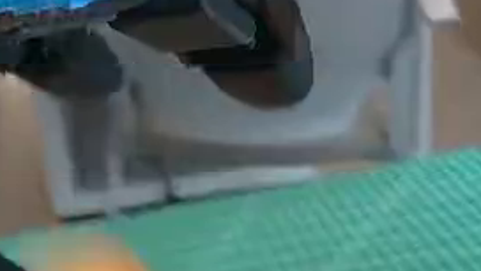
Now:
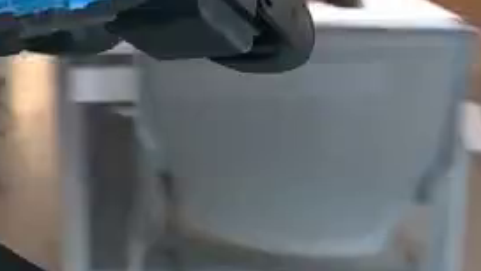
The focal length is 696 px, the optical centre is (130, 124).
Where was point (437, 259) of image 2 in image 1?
[407, 132]
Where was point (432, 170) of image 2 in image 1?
[393, 44]
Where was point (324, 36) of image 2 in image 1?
out of view
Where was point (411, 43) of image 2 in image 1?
out of view
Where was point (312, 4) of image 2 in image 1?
out of view
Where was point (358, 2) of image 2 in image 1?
out of view
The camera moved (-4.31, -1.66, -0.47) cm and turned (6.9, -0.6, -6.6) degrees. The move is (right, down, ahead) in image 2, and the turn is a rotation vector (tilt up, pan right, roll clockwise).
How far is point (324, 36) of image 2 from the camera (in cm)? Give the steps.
Same point in image 1: out of view, so can't triangulate
Depth by eye ≈ 93.6 cm
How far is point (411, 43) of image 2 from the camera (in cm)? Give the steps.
Same point in image 1: out of view, so can't triangulate
Depth by eye ≈ 90.2 cm
